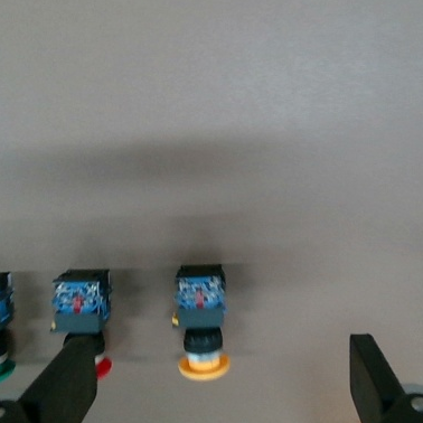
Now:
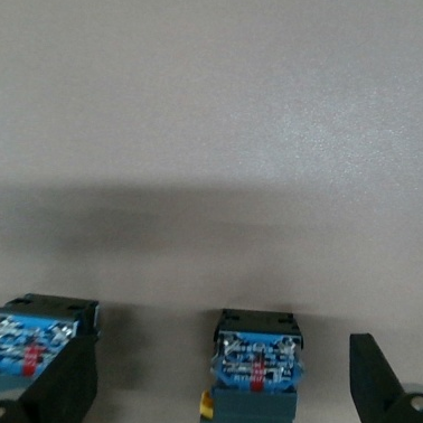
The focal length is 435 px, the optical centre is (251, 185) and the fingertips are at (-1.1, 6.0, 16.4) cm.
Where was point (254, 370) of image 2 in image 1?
[196, 297]
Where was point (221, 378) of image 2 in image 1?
[180, 303]
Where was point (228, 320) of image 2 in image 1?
[182, 272]
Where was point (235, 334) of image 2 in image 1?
[184, 278]
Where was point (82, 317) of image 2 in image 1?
[101, 279]
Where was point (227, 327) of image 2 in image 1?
[181, 275]
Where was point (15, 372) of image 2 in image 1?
[70, 311]
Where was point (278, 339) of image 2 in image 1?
[208, 279]
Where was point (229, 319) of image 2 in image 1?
[183, 271]
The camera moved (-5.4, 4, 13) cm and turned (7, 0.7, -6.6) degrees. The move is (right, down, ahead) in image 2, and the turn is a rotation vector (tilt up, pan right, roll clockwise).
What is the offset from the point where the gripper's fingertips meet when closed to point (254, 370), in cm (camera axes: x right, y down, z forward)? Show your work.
Match in image 1: (196, 297)
Lens distortion: small
Without the rotation = (196, 297) rotated by (-7, -0.7, 6.6) degrees = (172, 348)
Shift in x = 172 - 254 = -82 px
Pixels from centre = 172 - 251 = -79 px
Depth = (focal length × move right - pixels from centre × move ahead) / shift = (435 × (-5.4) - (-79) × 13) / (-82) = (-2349 - (-1027)) / (-82) = -1322 / (-82) = 16.1 cm
Right of the camera = (x - centre x) × depth / focal length = (254 - 251) × 16.1 / 435 = 0.1 cm
Down from the camera = (y - centre y) × depth / focal length = (370 - 185) × 16.1 / 435 = 6.8 cm
From the fingertips = (right, down, depth) - fingertips = (0.1, 6.8, 16.1) - (-1.1, 6.0, 16.4) = (1.2, 0.8, -0.3) cm
Between the fingers? yes
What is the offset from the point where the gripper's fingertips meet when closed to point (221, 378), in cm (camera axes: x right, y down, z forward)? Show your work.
Match in image 1: (180, 303)
Lens distortion: small
Without the rotation = (180, 303) rotated by (-7, -0.7, 6.6) degrees = (155, 353)
Shift in x = 155 - 221 = -66 px
Pixels from centre = 155 - 251 = -96 px
Depth = (focal length × move right - pixels from centre × move ahead) / shift = (435 × (-5.4) - (-96) × 13) / (-66) = (-2349 - (-1248)) / (-66) = -1101 / (-66) = 16.7 cm
Right of the camera = (x - centre x) × depth / focal length = (221 - 251) × 16.7 / 435 = -1.2 cm
Down from the camera = (y - centre y) × depth / focal length = (378 - 185) × 16.7 / 435 = 7.4 cm
From the fingertips = (right, down, depth) - fingertips = (-1.2, 7.4, 16.7) - (-1.1, 6.0, 16.4) = (-0.1, 1.4, 0.3) cm
Between the fingers? maybe
